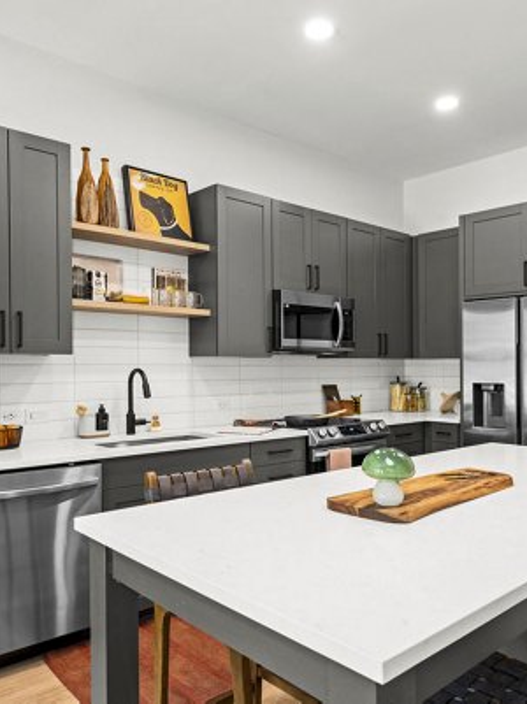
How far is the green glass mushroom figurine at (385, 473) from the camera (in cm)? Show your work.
Edges: (388, 447), (388, 507)
Real span ≈ 16.2 cm
Apparent span = 507 - 447 = 60 px
Focal length ≈ 620 px
Distance = focal length * real span / apparent span = 620 * 16.2 / 60 = 167.4 cm
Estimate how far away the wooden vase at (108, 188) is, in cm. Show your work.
Edges: (106, 157), (109, 227)
Real span ≈ 38.7 cm
Apparent span = sqrt((109 - 106)^2 + (227 - 157)^2) = 70 px
Distance = focal length * real span / apparent span = 620 * 38.7 / 70 = 342.8 cm
